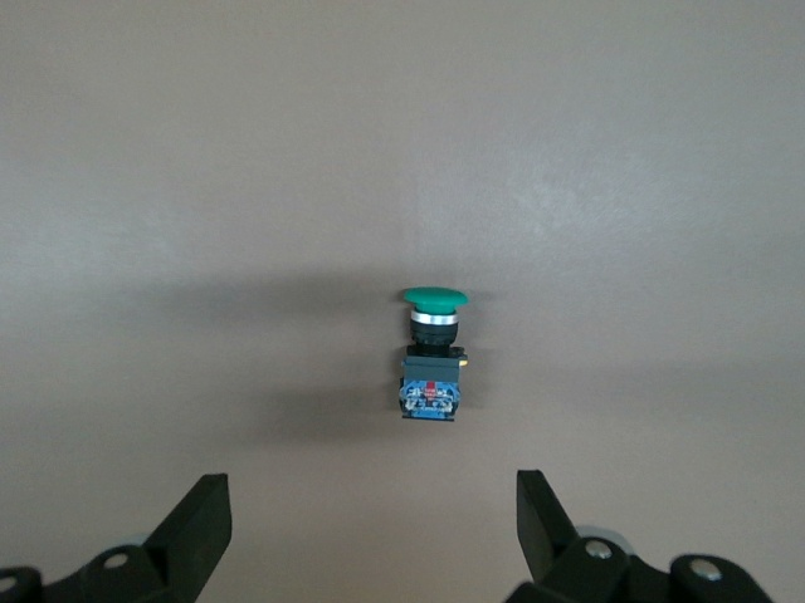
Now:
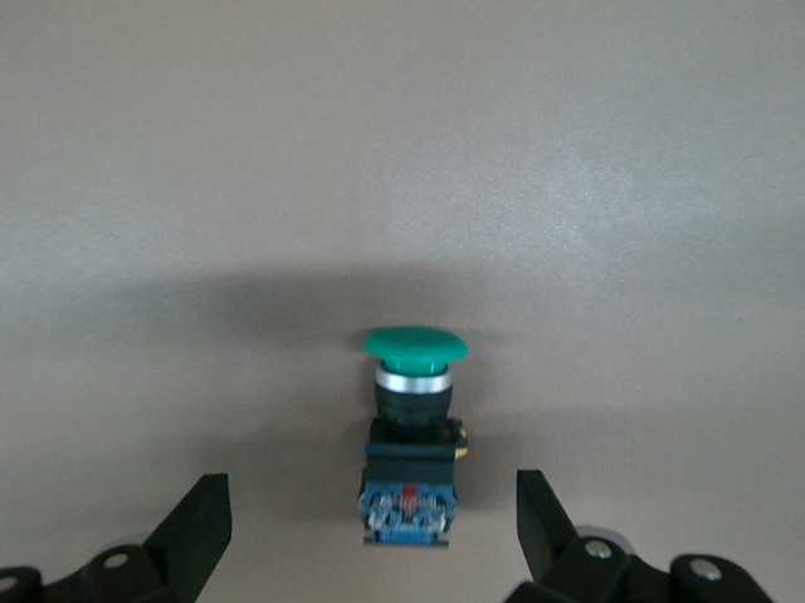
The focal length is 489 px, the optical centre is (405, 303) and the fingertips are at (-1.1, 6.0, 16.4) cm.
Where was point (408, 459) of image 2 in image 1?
[430, 366]
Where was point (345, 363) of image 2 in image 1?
[390, 309]
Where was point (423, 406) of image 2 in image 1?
[440, 333]
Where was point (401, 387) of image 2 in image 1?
[427, 321]
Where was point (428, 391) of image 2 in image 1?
[443, 323]
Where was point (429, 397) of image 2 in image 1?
[444, 327]
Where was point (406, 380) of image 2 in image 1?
[430, 316]
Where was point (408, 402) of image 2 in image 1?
[431, 330]
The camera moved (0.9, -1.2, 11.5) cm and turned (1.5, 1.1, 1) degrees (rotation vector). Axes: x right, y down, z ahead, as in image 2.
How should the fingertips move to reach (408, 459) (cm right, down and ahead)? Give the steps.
In image 1: (430, 366)
Lens distortion: small
With the camera's turn undone = (430, 366) rotated by (-1.5, -1.1, -1) degrees = (422, 379)
Disparity in y = 379 − 459 = -80 px
Pixels from centre = 379 − 303 = 76 px
Depth = (focal length × move down − pixels from centre × move ahead) ÷ disparity = (489 × (-1.2) − 76 × 11.5) ÷ (-80) = (-586.8 − 874) ÷ (-80) = -1460.8 ÷ (-80) = 18.3 cm
Right of the camera = (x − centre x) × depth ÷ focal length = (408 − 405) × 18.3 ÷ 489 = 0.1 cm
Down from the camera = (y − centre y) × depth ÷ focal length = (459 − 303) × 18.3 ÷ 489 = 5.8 cm
From the fingertips = (right, down, depth) − fingertips = (0.1, 5.8, 18.3) − (-1.1, 6.0, 16.4) = (1.2, -0.2, 1.9) cm
Would the fingertips close on that exact spot? no
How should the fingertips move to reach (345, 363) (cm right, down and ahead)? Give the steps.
In image 1: (390, 309)
Lens distortion: small
With the camera's turn undone = (390, 309) rotated by (-1.5, -1.1, -1) degrees = (381, 322)
Disparity in y = 322 − 363 = -41 px
Pixels from centre = 322 − 303 = 19 px
Depth = (focal length × move down − pixels from centre × move ahead) ÷ disparity = (489 × (-1.2) − 19 × 11.5) ÷ (-41) = (-586.8 − 218.5) ÷ (-41) = -805.3 ÷ (-41) = 19.6 cm
Right of the camera = (x − centre x) × depth ÷ focal length = (345 − 405) × 19.6 ÷ 489 = -2.4 cm
Down from the camera = (y − centre y) × depth ÷ focal length = (363 − 303) × 19.6 ÷ 489 = 2.4 cm
From the fingertips = (right, down, depth) − fingertips = (-2.4, 2.4, 19.6) − (-1.1, 6.0, 16.4) = (-1.3, -3.6, 3.2) cm
Would the fingertips close on that exact spot? no
